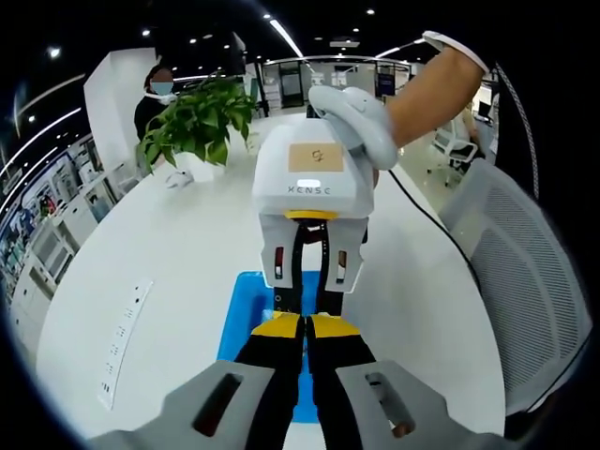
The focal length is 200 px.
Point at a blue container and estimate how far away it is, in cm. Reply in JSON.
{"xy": [250, 307], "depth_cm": 24.0}
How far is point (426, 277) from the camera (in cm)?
25.4
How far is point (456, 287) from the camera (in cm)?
22.8
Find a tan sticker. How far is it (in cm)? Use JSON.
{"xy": [323, 157], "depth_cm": 8.8}
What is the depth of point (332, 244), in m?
0.15
